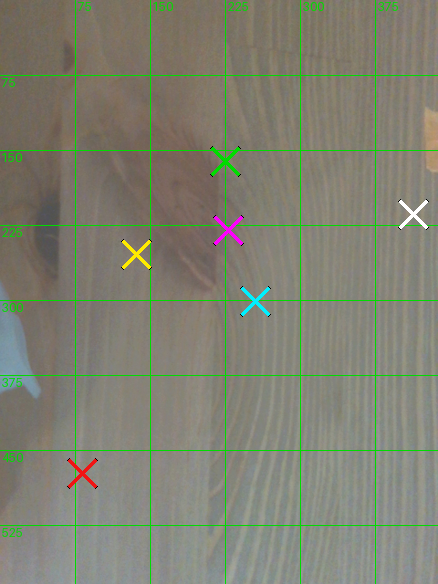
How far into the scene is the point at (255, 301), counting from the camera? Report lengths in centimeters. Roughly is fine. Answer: 18
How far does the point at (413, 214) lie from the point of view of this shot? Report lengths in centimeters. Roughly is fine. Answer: 19
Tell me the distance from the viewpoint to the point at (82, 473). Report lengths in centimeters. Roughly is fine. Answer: 16
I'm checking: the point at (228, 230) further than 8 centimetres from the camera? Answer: yep
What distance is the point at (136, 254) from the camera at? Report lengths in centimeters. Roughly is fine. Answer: 16
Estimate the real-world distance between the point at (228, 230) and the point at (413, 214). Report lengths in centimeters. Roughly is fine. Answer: 7
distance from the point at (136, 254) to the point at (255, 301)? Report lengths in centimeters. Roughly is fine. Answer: 4
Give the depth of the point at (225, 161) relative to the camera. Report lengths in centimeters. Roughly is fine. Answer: 17
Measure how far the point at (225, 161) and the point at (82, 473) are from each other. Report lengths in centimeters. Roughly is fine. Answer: 10
